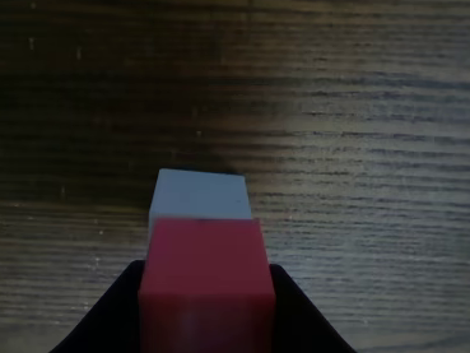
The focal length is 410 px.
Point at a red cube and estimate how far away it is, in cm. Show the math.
Pixel: (205, 288)
Edge pixels: (139, 291), (273, 291)
Span in the image = 273 - 139 = 134 px
Physical span ~ 2.5 cm
Depth = focal length * physical span / span in the image = 410 * 2.5 / 134 = 7.6 cm
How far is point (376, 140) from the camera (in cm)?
12.3
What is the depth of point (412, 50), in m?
0.114
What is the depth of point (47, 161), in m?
0.125
